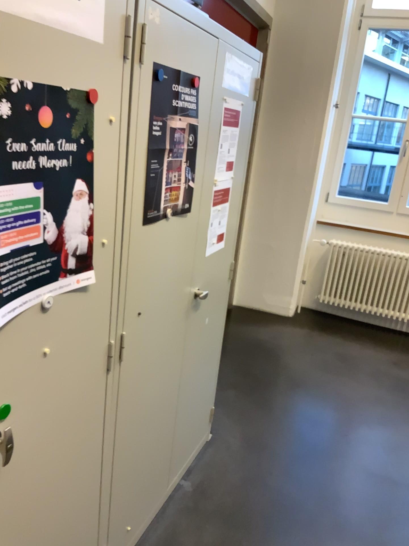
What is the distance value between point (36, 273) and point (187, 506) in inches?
59.7

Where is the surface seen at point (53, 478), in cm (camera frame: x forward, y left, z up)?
(114, 38, -51)

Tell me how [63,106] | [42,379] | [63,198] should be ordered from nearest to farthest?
[63,106] < [63,198] < [42,379]

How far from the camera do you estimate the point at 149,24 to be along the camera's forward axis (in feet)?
3.57

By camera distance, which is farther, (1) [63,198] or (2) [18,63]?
(1) [63,198]

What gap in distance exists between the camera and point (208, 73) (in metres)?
1.48

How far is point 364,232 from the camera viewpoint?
14.0 feet

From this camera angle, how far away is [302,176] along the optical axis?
3884 mm

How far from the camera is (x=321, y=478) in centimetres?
227

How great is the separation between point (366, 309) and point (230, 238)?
259cm

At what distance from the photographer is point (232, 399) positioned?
284 centimetres

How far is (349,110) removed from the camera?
4.13 meters

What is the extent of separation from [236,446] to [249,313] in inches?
75.6

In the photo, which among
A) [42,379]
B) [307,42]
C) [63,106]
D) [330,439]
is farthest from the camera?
[307,42]

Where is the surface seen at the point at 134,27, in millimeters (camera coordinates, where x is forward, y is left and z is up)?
(1041, 161, 562)

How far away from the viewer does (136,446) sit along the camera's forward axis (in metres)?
1.61

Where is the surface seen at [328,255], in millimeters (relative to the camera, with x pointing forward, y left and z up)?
(4223, -1142, 158)

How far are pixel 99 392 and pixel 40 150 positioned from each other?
2.31 feet

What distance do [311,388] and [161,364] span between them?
1.70 meters

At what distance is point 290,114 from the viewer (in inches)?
150

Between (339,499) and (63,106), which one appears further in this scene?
(339,499)

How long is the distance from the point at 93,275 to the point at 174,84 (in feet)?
1.96

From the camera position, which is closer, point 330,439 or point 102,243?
point 102,243
